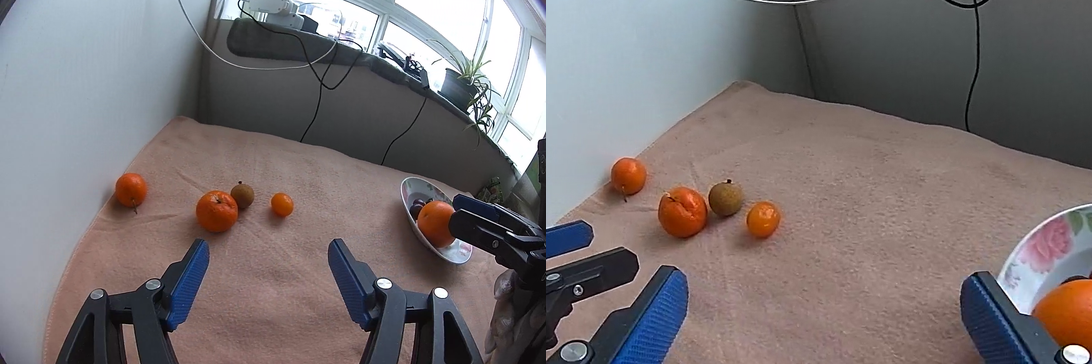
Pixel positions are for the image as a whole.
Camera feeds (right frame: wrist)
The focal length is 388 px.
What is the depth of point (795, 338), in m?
0.219
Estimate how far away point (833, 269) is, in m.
0.253
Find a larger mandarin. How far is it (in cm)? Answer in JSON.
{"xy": [682, 212], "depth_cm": 29.0}
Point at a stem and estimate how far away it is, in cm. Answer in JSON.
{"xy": [627, 198], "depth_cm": 35.5}
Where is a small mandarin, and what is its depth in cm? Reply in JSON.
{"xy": [764, 219], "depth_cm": 27.9}
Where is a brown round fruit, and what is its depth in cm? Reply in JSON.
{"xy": [726, 198], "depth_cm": 30.3}
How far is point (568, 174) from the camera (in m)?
0.329
